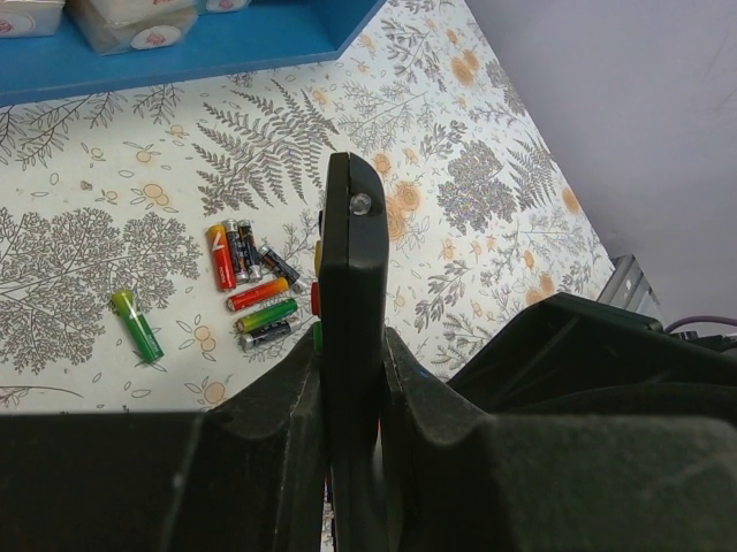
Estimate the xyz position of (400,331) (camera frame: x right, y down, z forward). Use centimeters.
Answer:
(3.3, 4.2, 37.2)

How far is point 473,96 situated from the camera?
562 millimetres

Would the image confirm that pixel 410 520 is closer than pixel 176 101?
Yes

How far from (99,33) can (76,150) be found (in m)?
0.07

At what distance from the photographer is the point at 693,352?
0.421 ft

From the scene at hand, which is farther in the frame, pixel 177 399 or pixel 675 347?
pixel 177 399

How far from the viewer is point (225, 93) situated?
33.8cm

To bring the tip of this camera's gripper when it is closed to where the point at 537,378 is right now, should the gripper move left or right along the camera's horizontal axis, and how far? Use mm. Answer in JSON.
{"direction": "right", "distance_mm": 66}

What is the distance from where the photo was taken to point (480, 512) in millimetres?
31

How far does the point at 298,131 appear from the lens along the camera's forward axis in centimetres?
37.1

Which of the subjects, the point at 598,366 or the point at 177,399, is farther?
the point at 177,399

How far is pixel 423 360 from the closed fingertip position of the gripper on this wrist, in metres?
0.24

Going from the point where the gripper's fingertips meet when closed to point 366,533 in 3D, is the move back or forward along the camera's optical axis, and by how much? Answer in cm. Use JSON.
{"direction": "back", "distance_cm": 3.7}

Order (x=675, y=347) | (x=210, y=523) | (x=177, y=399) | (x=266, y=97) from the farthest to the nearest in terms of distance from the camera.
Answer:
(x=266, y=97) → (x=177, y=399) → (x=675, y=347) → (x=210, y=523)

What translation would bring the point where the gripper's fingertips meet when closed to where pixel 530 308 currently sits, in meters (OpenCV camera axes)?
(0.071, -0.006, 0.035)

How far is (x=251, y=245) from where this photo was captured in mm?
303

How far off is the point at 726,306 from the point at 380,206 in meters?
0.76

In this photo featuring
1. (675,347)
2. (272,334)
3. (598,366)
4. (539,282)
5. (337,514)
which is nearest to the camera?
(337,514)

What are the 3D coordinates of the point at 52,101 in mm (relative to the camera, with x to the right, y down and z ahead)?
(-181, -105, 263)

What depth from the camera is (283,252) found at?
12.91 inches

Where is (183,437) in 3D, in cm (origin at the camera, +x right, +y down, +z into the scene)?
(-1.3, 1.2, 3.3)

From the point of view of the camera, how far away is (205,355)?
272 mm

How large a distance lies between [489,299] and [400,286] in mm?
120

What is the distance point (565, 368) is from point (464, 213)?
0.33 metres

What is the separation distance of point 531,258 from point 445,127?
0.596 ft

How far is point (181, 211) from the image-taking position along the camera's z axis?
0.953ft

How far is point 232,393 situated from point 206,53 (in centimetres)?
24.0
